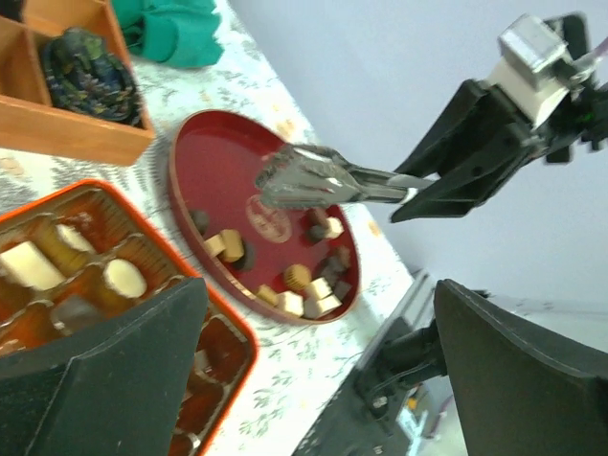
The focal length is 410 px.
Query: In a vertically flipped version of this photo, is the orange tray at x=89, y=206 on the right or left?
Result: Left
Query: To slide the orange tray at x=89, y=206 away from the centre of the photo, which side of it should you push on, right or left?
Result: Right
